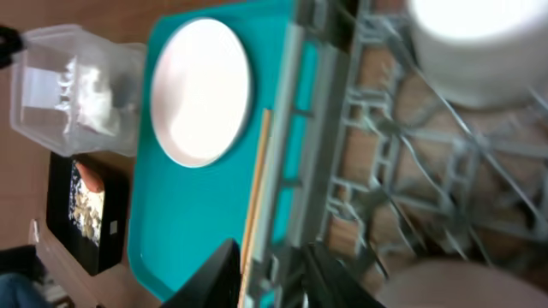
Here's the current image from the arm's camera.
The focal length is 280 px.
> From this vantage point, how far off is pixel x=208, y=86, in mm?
359 millimeters
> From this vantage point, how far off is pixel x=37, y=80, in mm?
579 millimeters
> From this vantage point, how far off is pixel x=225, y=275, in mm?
78 millimeters
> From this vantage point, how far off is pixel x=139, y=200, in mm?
453 millimeters
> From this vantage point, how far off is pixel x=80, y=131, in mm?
428 millimeters
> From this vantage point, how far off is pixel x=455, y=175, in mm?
198 millimeters
